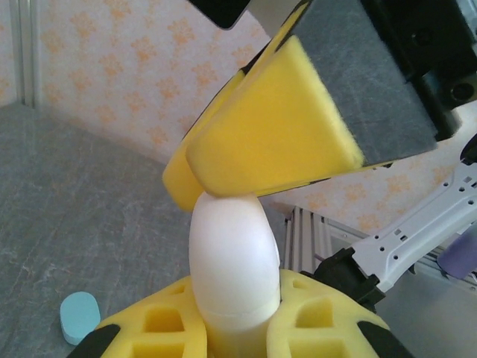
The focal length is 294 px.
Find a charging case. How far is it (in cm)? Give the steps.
Location: (232, 261)
Edge pixels: (190, 276), (280, 274)
Size in pixels = sqrt((280 - 190)^2 + (276 - 274)^2) = 90 px
Actual size ≈ 2.1 cm
Distance from the camera = focal length * actual size / size in pixels = 294 * 2.1 / 90 = 6.9 cm
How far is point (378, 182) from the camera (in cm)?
67.4
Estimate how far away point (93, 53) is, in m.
0.659
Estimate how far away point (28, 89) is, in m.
0.710
